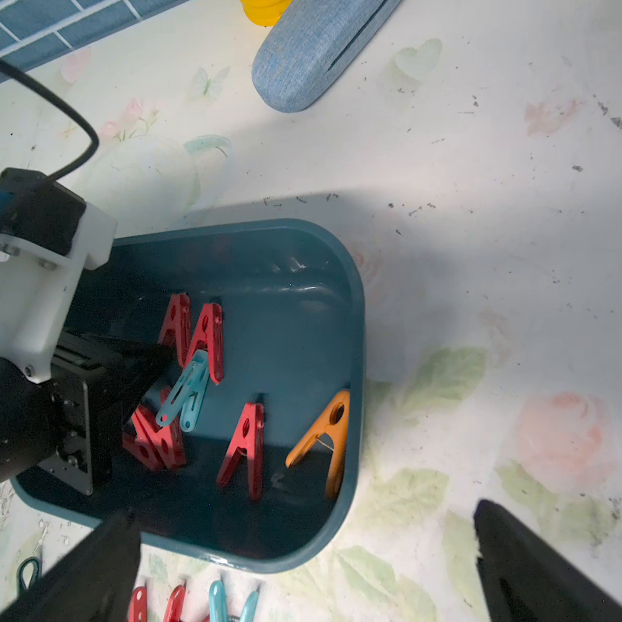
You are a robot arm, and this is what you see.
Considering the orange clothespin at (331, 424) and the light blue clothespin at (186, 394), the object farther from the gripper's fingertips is the light blue clothespin.
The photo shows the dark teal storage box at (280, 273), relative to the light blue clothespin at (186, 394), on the right.
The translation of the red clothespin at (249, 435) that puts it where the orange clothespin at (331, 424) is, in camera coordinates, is 5.3 centimetres to the right, 1.2 centimetres up and 1.9 centimetres back.
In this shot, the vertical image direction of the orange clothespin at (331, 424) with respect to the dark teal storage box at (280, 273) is down.
